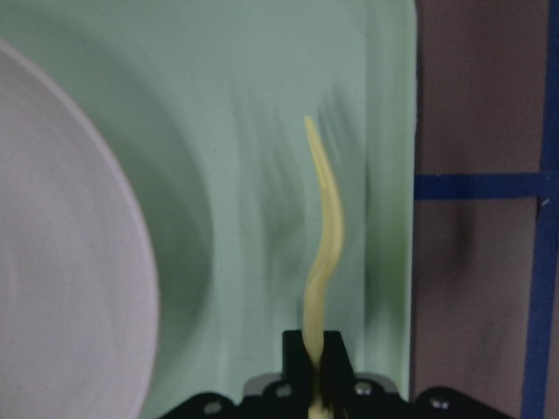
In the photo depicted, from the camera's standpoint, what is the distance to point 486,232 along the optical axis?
160 millimetres

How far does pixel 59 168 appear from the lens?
5.86 inches

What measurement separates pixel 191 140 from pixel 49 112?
0.161 feet

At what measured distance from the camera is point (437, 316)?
164 mm

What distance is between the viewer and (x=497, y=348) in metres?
0.166

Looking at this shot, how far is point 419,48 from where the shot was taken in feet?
0.502

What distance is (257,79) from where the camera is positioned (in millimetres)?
153

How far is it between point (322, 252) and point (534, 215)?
8.5 centimetres

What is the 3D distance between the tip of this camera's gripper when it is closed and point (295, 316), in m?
0.017

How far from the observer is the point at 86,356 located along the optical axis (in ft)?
0.533

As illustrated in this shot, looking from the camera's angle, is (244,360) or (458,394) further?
(244,360)

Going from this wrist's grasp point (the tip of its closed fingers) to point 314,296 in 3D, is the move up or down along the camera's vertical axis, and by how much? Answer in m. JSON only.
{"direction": "up", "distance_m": 0.025}

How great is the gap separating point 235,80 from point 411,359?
13.2 cm

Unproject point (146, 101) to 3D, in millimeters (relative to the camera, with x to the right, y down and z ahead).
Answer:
(-51, -41, 153)

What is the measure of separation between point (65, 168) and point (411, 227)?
131mm

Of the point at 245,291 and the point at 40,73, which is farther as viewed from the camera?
the point at 245,291

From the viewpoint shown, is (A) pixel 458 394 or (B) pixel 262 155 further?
(B) pixel 262 155

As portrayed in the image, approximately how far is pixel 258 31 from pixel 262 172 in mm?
52

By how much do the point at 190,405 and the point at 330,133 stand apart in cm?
10.3

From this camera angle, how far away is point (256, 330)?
0.534 feet

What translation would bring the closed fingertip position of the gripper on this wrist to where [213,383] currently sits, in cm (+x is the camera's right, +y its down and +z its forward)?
(-4.0, 1.3, 0.5)

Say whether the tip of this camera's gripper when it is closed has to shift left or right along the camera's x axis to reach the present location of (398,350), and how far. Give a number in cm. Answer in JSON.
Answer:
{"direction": "right", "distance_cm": 3.5}

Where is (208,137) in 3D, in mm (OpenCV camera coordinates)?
(-28, -28, 155)

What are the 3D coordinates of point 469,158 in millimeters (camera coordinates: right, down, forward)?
(73, -20, 157)

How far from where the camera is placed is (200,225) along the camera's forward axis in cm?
15.8
